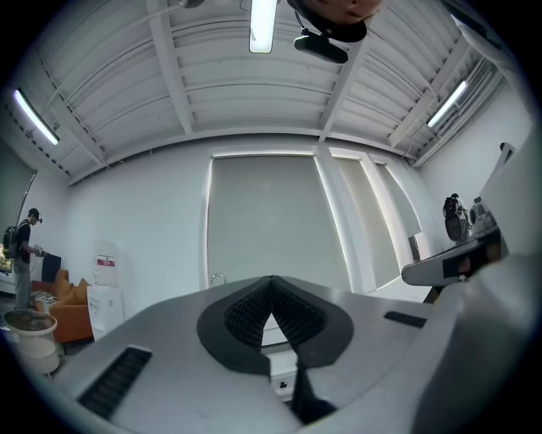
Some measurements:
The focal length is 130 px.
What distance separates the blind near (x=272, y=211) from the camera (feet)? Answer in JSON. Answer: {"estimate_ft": 4.7}
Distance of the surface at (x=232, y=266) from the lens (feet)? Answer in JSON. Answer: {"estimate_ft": 3.9}
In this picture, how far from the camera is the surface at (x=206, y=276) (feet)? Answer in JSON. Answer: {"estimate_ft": 3.6}
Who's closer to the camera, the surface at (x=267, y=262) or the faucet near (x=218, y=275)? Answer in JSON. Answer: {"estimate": "faucet near (x=218, y=275)"}
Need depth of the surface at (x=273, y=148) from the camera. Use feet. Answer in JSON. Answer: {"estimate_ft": 5.5}
